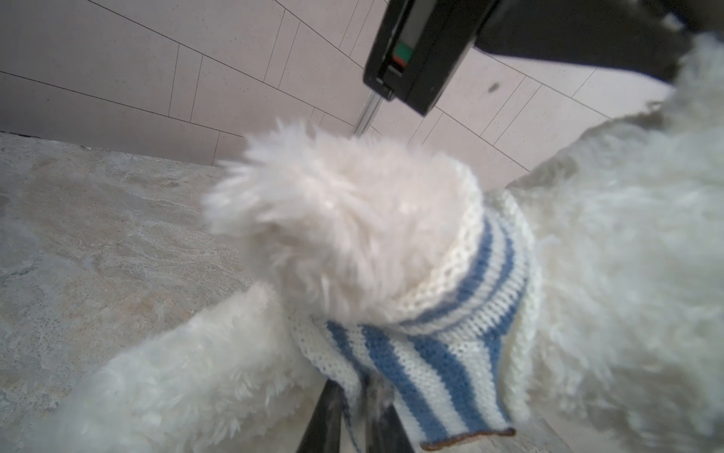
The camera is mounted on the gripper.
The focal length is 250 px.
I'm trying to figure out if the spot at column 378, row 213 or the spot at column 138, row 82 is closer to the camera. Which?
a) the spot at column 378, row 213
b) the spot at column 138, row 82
a)
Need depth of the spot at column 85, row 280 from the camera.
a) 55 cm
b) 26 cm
b)
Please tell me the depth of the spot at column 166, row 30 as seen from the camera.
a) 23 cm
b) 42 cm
b)
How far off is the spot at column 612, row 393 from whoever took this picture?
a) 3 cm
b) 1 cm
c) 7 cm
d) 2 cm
c)
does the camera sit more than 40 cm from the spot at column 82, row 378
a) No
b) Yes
a)
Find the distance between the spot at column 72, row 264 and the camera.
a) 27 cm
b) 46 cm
a)
